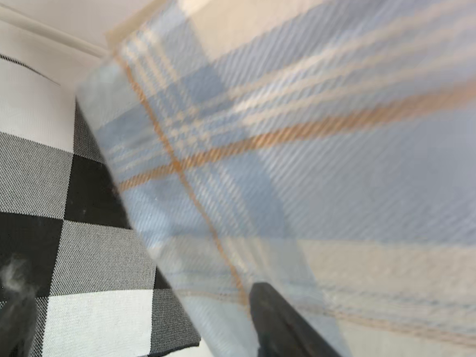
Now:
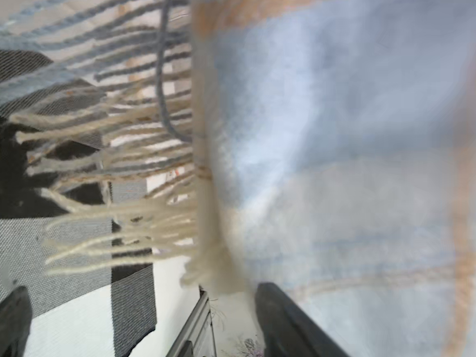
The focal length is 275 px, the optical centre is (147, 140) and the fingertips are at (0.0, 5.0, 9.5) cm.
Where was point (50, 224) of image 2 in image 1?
[104, 231]
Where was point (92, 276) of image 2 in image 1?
[136, 277]
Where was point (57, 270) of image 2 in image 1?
[107, 265]
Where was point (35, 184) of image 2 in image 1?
[96, 202]
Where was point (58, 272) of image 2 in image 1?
[108, 266]
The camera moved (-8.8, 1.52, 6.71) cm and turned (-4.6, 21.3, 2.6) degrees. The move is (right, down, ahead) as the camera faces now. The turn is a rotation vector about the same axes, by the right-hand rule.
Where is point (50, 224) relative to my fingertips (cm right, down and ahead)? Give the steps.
In image 1: (104, 231)
Lens distortion: small
Without the rotation = (104, 231) rotated by (4.6, -21.3, -2.6) degrees = (-6, 222)
Shift in x = -6 - 50 = -56 px
Pixels from centre = -6 - 147 = -153 px
Depth = (focal length * move right - pixels from centre * move ahead) / shift = (275 * (-8.8) - (-153) * 6.71) / (-56) = (-2420 - (-1026.63)) / (-56) = -1393.37 / (-56) = 24.9 cm
Right of the camera ≈ -8.8 cm
Down from the camera ≈ 7.1 cm
From the fingertips = (right, down, depth) - fingertips = (-8.8, 7.1, 24.9) - (0.0, 5.0, 9.5) = (-8.8, 2.1, 15.4) cm
Between the fingers? no
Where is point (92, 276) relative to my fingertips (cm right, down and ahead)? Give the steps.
In image 1: (136, 277)
Lens distortion: small
Without the rotation = (136, 277) rotated by (4.6, -21.3, -2.6) degrees = (36, 263)
Shift in x = 36 - 92 = -56 px
Pixels from centre = 36 - 147 = -111 px
Depth = (focal length * move right - pixels from centre * move ahead) / shift = (275 * (-8.8) - (-111) * 6.71) / (-56) = (-2420 - (-744.81)) / (-56) = -1675.19 / (-56) = 29.9 cm
Right of the camera ≈ -6.0 cm
Down from the camera ≈ 13.8 cm
From the fingertips = (right, down, depth) - fingertips = (-6.0, 13.8, 29.9) - (0.0, 5.0, 9.5) = (-6.0, 8.8, 20.4) cm
Between the fingers? no
